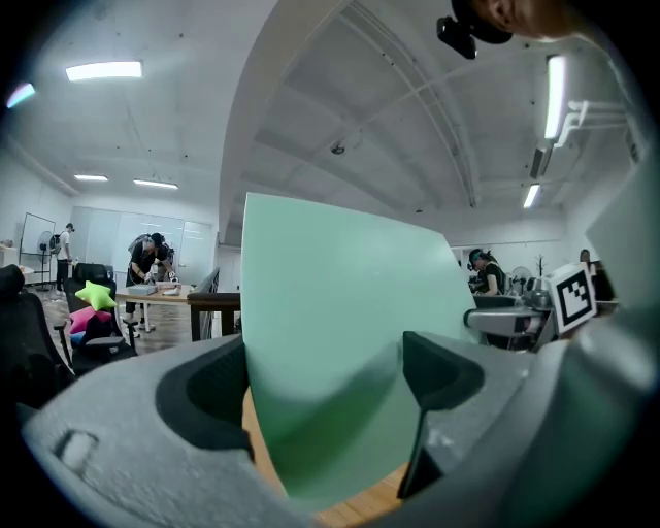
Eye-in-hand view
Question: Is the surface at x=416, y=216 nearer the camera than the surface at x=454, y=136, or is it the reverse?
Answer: the surface at x=454, y=136

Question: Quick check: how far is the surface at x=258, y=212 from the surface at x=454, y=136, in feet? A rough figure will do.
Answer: 11 ft

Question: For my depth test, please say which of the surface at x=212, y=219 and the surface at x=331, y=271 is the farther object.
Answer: the surface at x=212, y=219

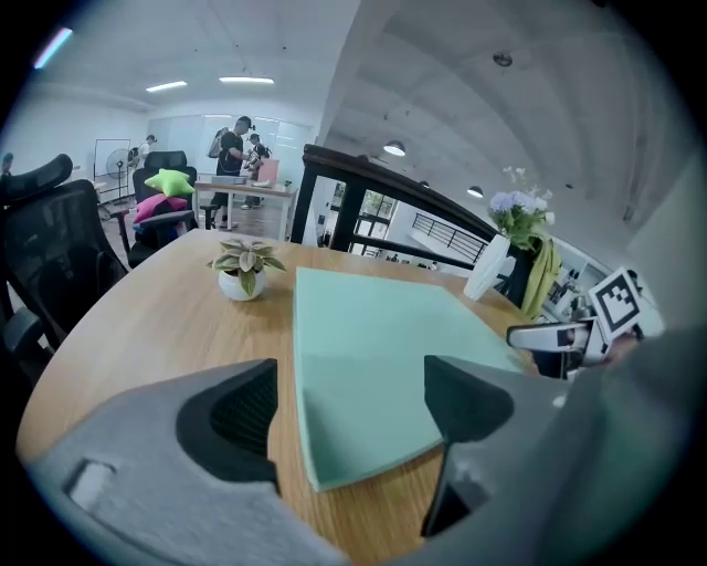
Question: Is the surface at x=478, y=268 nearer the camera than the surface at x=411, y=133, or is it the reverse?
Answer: the surface at x=478, y=268

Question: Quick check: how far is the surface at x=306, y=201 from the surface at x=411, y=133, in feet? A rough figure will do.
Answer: 19 ft

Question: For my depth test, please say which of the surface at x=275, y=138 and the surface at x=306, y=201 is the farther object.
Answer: the surface at x=275, y=138

